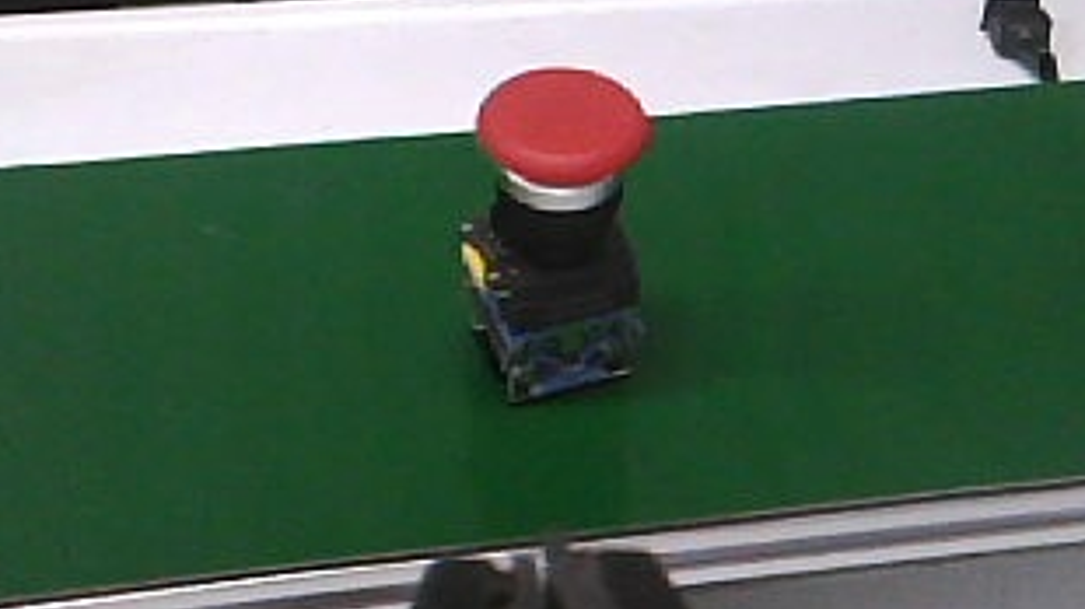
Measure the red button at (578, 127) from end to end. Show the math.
Physical span: about 3.8 cm
Endpoints: (477, 127), (652, 127)
Span in the image = 652 - 477 = 175 px
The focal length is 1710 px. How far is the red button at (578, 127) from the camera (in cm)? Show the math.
Depth = focal length * physical span / span in the image = 1710 * 3.8 / 175 = 37.1 cm
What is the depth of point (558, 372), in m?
0.41
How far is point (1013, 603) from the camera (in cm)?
45.7
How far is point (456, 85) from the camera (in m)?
0.62
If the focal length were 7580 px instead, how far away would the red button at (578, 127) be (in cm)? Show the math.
Depth = focal length * physical span / span in the image = 7580 * 3.8 / 175 = 164.6 cm
